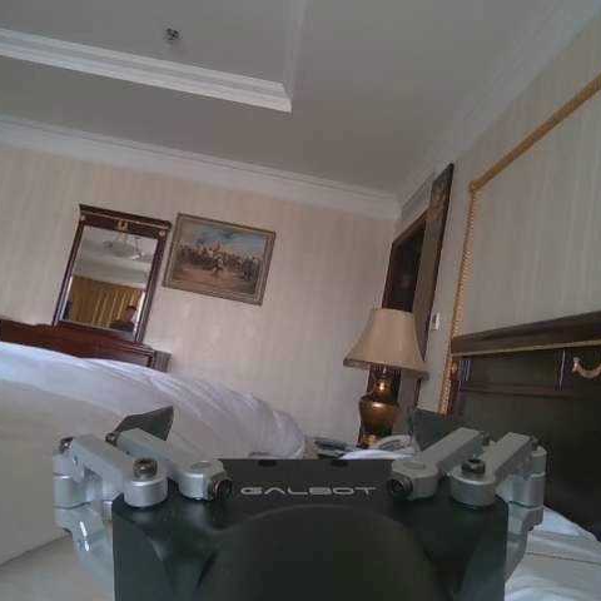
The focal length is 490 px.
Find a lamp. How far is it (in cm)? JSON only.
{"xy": [386, 347], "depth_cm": 241.9}
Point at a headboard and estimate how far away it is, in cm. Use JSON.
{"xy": [582, 382], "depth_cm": 123.6}
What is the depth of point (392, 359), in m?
2.38
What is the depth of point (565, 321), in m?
1.34
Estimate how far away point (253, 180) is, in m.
3.94
